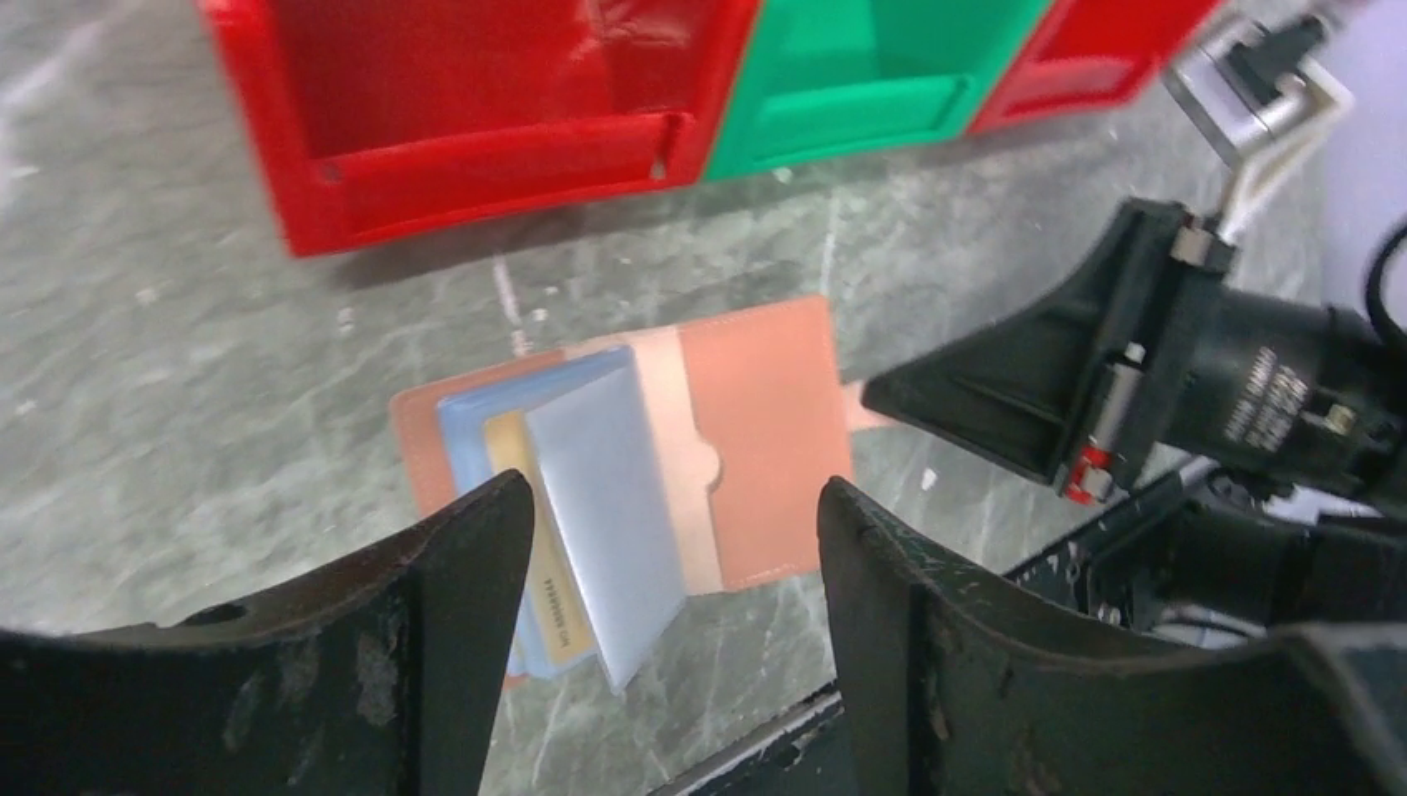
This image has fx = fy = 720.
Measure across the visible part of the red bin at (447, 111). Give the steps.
True size: about 11.8 cm
Edges: (249, 127), (715, 127)
Size in the image = 715 - 249 = 466 px
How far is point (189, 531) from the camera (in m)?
0.20
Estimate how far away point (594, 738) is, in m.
0.27
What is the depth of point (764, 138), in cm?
22.5
